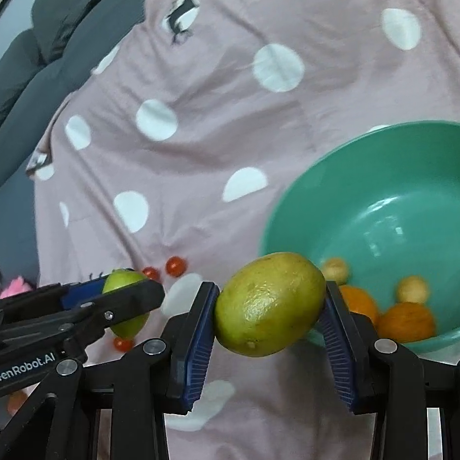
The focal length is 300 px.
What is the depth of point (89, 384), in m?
0.064
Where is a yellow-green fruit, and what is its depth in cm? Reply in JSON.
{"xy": [266, 307], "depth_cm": 10.0}
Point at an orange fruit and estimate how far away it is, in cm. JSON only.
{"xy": [409, 321], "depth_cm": 17.0}
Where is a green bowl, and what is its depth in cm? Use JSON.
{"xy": [442, 203], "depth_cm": 25.3}
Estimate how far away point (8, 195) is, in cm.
68.3
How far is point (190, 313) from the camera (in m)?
0.097
